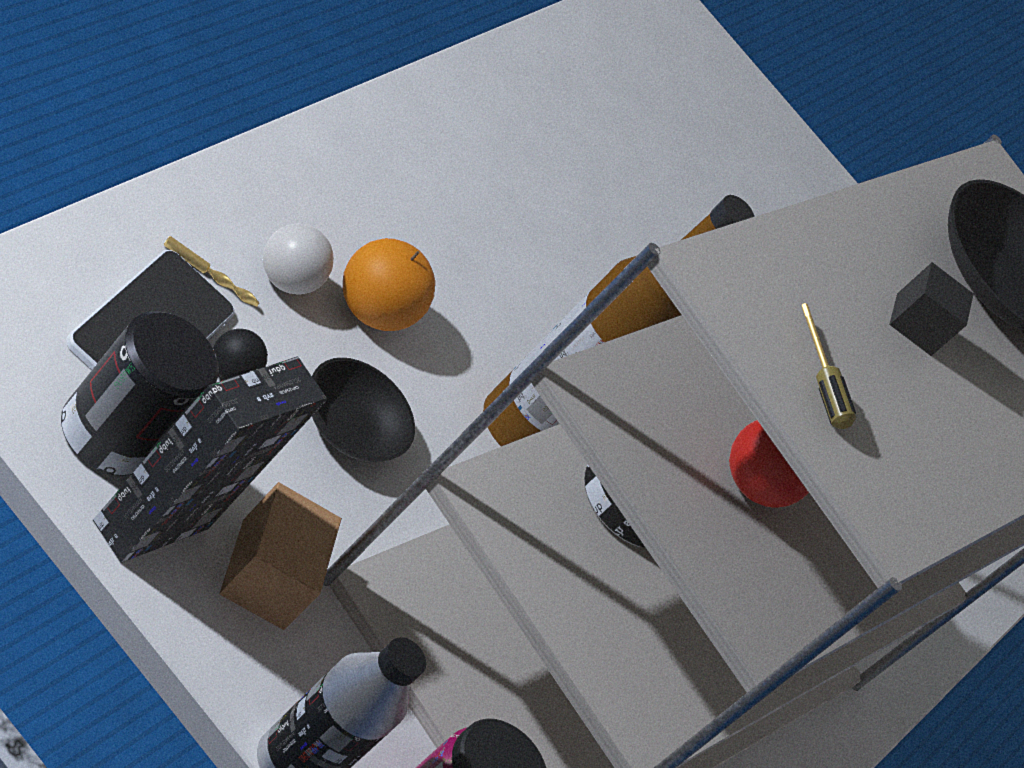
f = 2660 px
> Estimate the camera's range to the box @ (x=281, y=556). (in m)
Approx. 1.90 m.
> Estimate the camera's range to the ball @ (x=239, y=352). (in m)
Approx. 2.02 m.
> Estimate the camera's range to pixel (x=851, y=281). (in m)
Approx. 1.83 m.
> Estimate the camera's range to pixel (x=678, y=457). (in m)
Approx. 1.84 m.
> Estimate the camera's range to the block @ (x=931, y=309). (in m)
Approx. 1.81 m.
